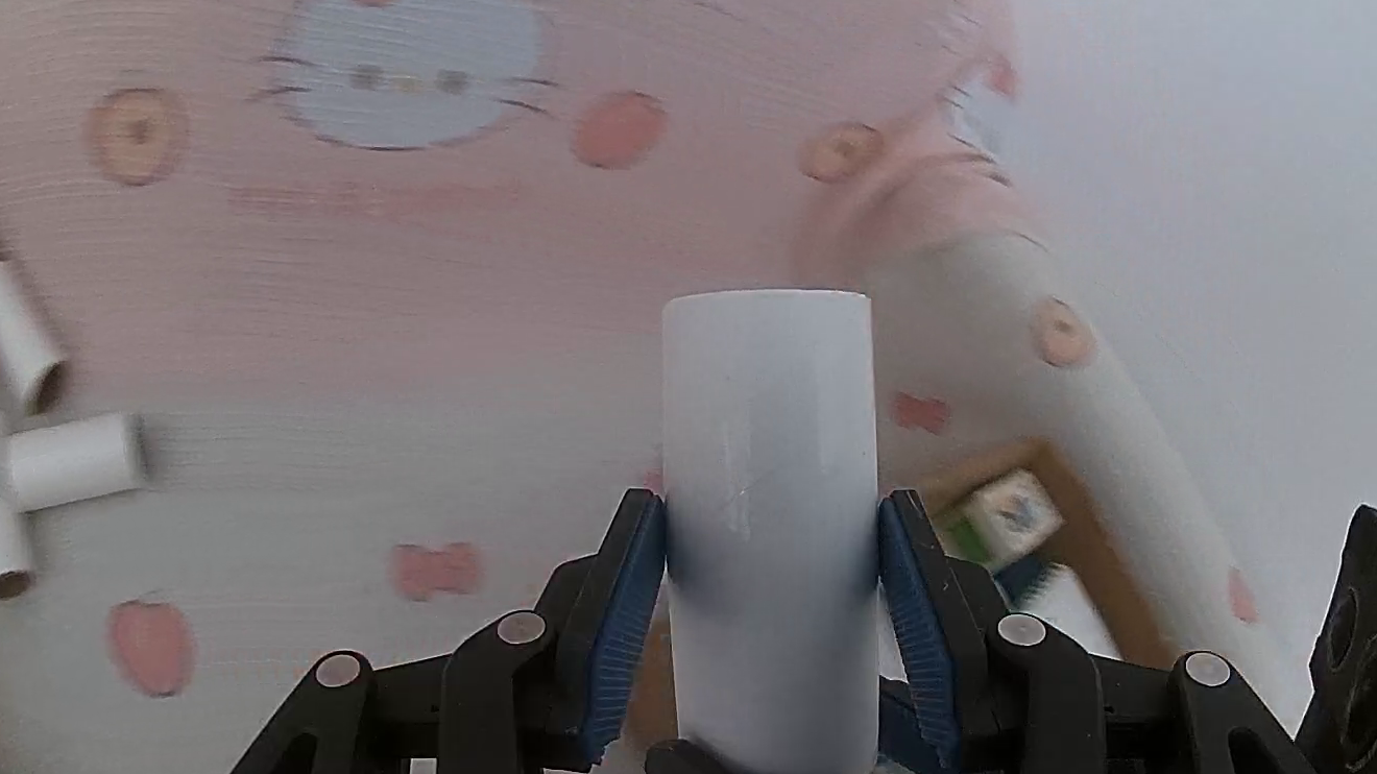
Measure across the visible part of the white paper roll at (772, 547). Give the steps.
Actual size: about 3.9 cm
Opposite edges: (668, 552), (876, 544)
Size in pixels = sqrt((876 - 668)^2 + (552 - 544)^2) = 208 px
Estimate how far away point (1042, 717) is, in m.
0.063
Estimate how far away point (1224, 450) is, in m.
0.492
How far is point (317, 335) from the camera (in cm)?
37.0
